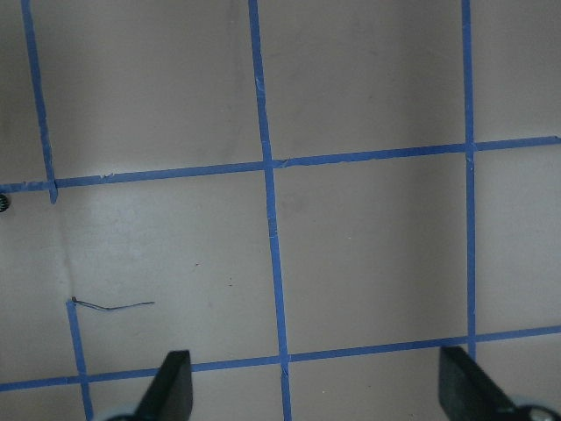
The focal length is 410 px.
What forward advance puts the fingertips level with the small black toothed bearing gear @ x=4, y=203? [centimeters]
about 30.4 cm
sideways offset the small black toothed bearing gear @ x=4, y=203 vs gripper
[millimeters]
328 mm to the left
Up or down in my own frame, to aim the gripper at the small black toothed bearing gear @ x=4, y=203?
up
